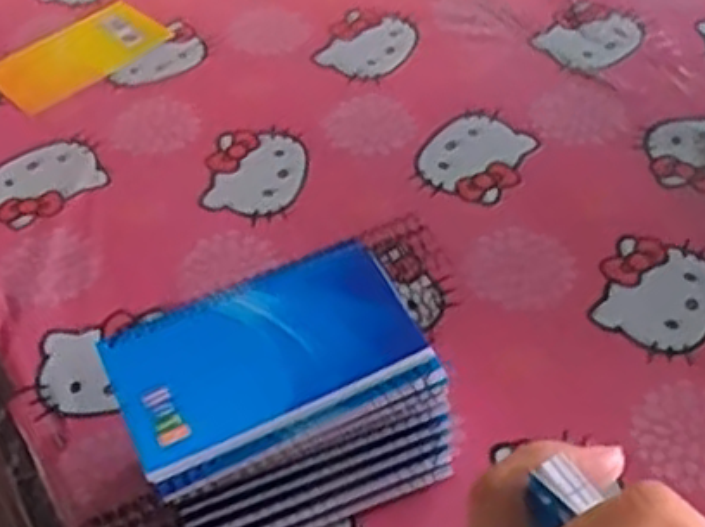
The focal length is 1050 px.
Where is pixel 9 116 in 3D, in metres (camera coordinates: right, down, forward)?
(-0.252, -0.109, 0.790)

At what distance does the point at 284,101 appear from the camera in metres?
0.76

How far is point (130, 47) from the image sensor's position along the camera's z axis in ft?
2.70

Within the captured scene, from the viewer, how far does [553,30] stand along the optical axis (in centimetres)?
78.9

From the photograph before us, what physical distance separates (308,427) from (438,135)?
31.0 centimetres

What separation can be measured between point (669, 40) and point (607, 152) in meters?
0.13

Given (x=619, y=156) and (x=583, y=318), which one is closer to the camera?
(x=583, y=318)

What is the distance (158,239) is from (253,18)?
262 mm

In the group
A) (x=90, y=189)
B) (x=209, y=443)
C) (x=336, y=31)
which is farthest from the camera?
(x=336, y=31)

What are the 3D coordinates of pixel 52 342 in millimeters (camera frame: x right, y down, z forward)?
(-172, 45, 616)

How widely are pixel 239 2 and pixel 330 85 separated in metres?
0.16

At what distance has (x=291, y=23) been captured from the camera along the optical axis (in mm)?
834

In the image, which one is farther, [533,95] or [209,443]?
[533,95]

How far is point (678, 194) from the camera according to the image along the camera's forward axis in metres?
0.66

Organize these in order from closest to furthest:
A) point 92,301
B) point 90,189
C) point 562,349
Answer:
1. point 562,349
2. point 92,301
3. point 90,189

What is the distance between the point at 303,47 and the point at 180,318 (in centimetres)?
36.9

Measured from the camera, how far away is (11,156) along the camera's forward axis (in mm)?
751

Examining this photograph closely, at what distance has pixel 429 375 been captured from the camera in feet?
1.53

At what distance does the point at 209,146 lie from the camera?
28.85 inches

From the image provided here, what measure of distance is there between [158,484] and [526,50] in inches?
18.52

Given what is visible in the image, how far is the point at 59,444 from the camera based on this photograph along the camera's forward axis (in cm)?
57.1

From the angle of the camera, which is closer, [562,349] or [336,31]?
[562,349]

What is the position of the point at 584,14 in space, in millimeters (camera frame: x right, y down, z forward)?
(179, -191, 797)
